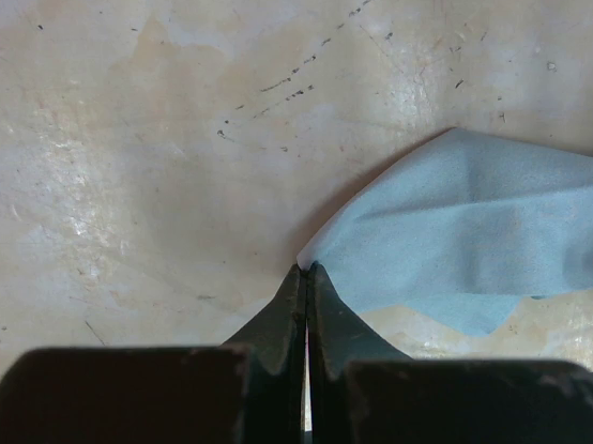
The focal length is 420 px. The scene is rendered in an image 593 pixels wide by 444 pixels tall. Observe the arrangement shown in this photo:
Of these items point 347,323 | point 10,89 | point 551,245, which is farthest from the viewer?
point 551,245

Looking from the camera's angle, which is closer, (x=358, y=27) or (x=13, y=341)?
(x=358, y=27)

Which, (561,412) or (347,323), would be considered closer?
(561,412)

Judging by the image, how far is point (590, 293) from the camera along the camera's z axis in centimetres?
16.9

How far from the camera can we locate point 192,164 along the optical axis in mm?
137

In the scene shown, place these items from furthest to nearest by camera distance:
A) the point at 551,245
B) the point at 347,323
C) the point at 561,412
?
the point at 551,245
the point at 347,323
the point at 561,412

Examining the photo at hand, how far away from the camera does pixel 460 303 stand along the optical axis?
16.0 centimetres

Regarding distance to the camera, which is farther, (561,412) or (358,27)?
(358,27)

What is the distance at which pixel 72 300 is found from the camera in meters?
0.147

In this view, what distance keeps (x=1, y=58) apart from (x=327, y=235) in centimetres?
11.2

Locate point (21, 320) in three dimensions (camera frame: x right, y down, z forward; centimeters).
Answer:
(-9.6, 3.5, 14.7)

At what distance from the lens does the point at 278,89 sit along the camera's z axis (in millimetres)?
133

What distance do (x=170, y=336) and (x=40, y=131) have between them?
0.268 feet

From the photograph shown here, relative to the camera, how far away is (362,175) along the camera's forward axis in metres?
0.144

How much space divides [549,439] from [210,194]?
0.123 m

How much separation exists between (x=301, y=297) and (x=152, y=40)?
8.7 cm

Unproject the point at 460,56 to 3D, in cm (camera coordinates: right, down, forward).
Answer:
(5.4, -5.4, 13.5)

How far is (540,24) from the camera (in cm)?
13.4

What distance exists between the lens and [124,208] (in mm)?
139

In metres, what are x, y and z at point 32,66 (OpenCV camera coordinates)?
(-0.078, -0.046, 0.124)

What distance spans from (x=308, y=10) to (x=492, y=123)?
7.3 cm

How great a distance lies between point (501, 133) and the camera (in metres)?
0.144
